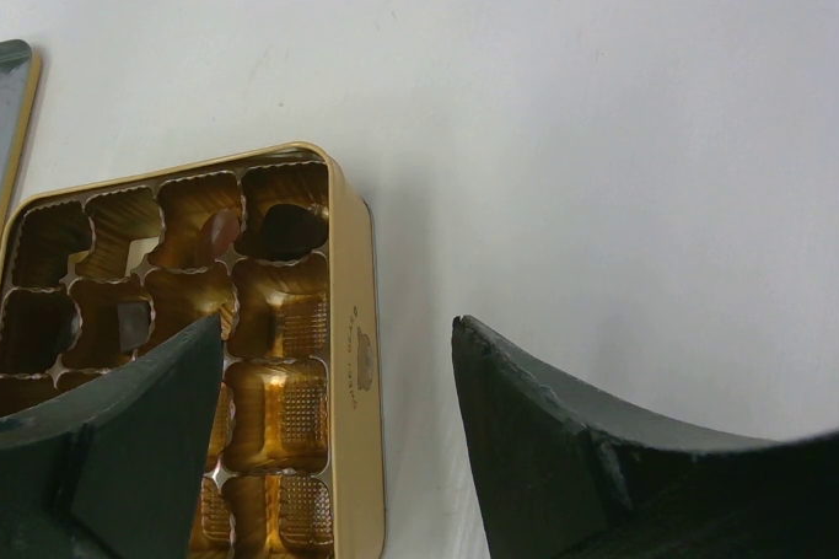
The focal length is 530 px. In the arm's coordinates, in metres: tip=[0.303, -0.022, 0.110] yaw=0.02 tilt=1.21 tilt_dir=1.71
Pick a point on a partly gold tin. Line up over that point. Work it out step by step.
Partly gold tin: at (103, 281)
Going straight down, the gripper lands at: (406, 365)
Offset right in the picture ≈ -0.135 m
Offset up in the picture ≈ 0.039 m
Picture right, in the arm's axes = (cos(yaw), sin(yaw)) = (cos(0.02), sin(0.02)) = (1.000, 0.020)
Picture up, in the arm's axes = (-sin(yaw), cos(yaw)) = (-0.020, 1.000)
Move = offset right × picture right + offset up × picture up = -0.135 × (1.000, 0.020) + 0.039 × (-0.020, 1.000) = (-0.136, 0.036) m
New position = tip + move = (0.303, -0.022) + (-0.136, 0.036) = (0.167, 0.014) m
Length of the move = √((-0.136)² + 0.036²) = 0.141 m
Already lined up (within 0.02 m)? 0.141 ≥ 0.02, so no
